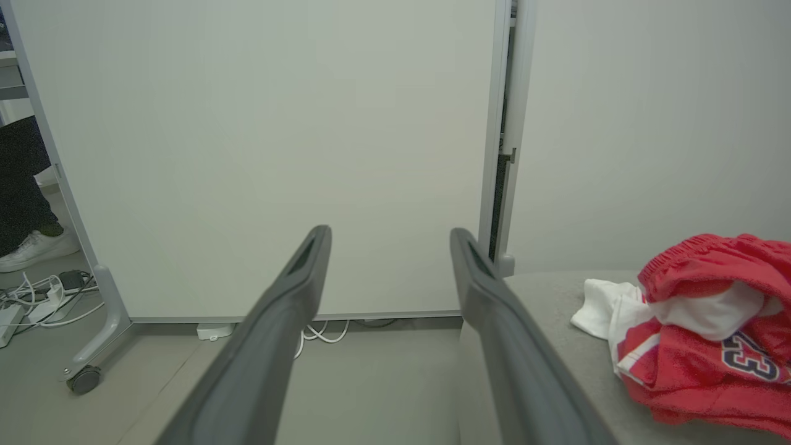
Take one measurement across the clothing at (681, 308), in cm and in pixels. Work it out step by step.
Real size ≈ 13.9 cm
Edges: (681, 242), (681, 423)
Size in the image = 423 - 242 = 181 px
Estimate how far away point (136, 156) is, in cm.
65.0
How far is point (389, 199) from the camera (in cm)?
69.4
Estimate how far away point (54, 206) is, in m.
1.435
